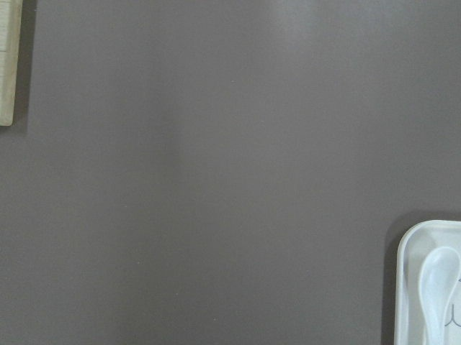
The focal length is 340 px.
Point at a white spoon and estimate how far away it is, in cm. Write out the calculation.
Location: (439, 273)
Edge pixels: (418, 291), (450, 298)
Size in pixels = sqrt((450 - 418)**2 + (298 - 291)**2) = 33 px
True size ~ 3.0 cm
Depth = focal length * true size / size in pixels = 340 * 3.0 / 33 = 30.9 cm
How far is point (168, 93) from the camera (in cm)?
31.1
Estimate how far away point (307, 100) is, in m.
0.32
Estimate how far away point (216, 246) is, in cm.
30.6
